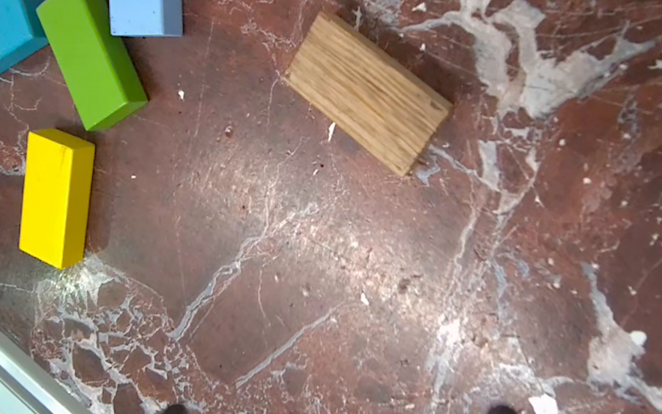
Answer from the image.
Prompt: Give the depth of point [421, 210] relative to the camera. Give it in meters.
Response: around 0.201 m

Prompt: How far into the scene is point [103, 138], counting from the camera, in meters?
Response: around 0.253 m

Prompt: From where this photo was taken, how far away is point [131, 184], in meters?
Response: around 0.253 m

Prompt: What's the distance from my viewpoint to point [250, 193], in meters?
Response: around 0.228 m

